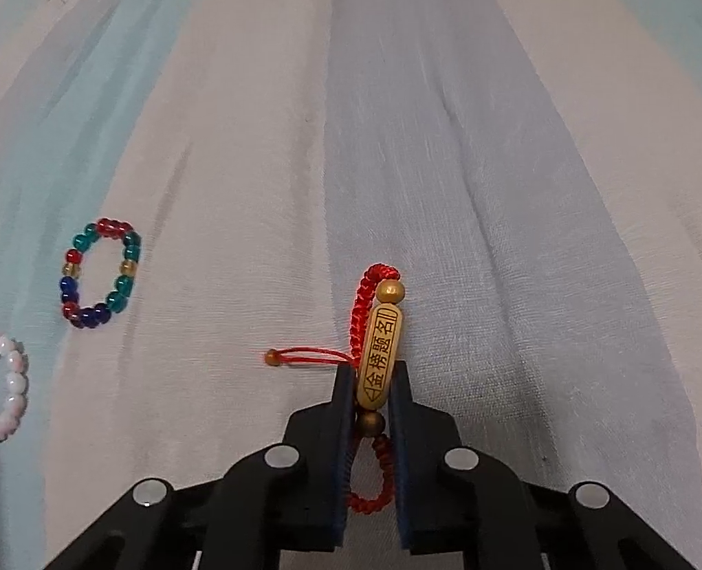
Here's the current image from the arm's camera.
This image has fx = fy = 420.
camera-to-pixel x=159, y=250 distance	201 mm.
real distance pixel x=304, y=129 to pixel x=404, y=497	205 mm.
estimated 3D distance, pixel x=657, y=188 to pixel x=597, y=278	77 mm.
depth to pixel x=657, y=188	180 mm.
